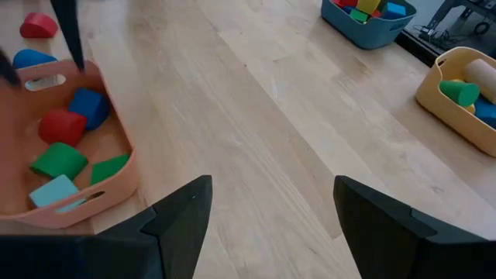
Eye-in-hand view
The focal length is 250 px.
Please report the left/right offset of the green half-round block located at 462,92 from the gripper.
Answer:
right by 9.9 in
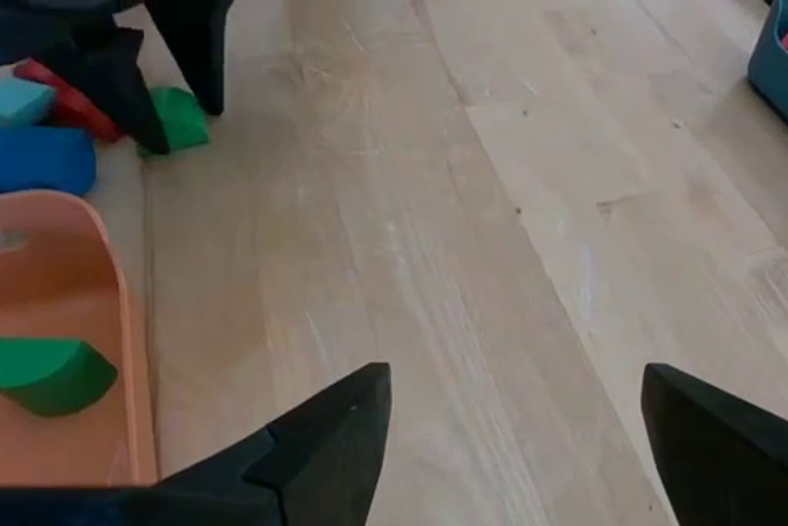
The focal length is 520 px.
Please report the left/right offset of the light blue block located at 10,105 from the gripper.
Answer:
left by 10.1 in
